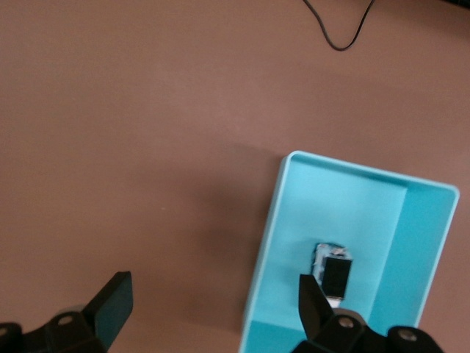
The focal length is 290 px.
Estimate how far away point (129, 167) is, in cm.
48.0
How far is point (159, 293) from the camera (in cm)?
50.4
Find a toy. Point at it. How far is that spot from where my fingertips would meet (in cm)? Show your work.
Where the fingertips would meet: at (218, 281), depth ≈ 16.4 cm
Toy: at (334, 271), depth ≈ 44.4 cm
Forward = object depth - fingertip depth = 44.4 - 16.4 = 28.0 cm
Right of the fingertips ≈ 16.4 cm
Down from the fingertips ≈ 8.7 cm
Straight-line distance = √(forward² + right² + down²) = √(28.0² + 16.4² + 8.7²) = 33.6 cm
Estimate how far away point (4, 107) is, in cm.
47.0
